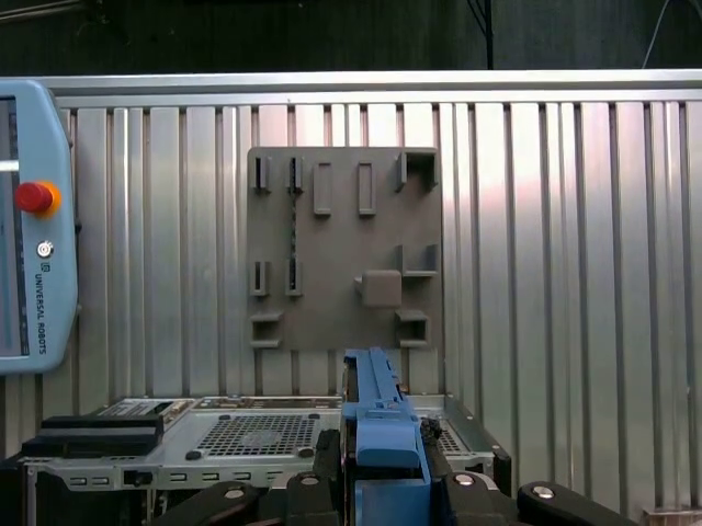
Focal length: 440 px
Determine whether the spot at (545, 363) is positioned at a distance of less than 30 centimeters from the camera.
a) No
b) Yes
a
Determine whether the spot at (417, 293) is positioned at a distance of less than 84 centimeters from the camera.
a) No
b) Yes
b
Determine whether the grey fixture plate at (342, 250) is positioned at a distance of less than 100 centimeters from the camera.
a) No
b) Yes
b
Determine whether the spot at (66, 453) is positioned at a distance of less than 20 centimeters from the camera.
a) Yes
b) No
b
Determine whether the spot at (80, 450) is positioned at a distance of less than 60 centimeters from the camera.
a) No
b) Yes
b
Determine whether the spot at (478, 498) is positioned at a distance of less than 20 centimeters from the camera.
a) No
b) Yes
b
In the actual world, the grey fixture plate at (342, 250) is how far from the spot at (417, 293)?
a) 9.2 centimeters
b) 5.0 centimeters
a
